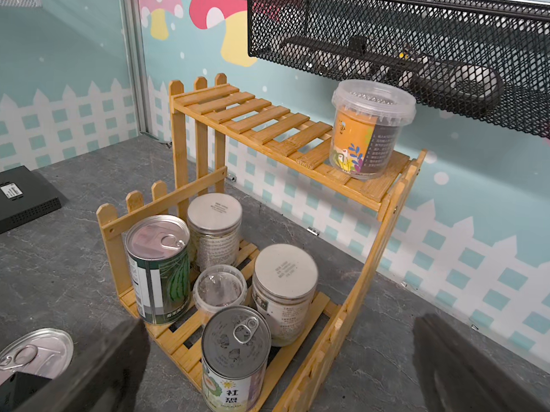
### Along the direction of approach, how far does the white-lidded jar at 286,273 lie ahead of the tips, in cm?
approximately 21 cm

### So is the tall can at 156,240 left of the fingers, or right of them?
left

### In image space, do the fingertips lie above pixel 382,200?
no

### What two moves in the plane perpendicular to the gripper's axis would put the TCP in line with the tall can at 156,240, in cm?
16 cm left; 14 cm down

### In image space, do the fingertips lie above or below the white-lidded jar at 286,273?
below

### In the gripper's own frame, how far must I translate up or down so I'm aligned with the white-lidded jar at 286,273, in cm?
18 cm down

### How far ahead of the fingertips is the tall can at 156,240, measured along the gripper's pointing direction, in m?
approximately 0.22 m

